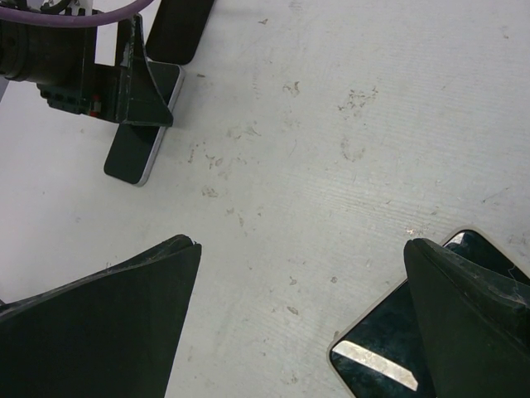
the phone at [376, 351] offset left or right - 2.2 inches right
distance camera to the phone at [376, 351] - 10.6 inches
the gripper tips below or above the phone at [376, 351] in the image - above
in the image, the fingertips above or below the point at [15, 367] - above
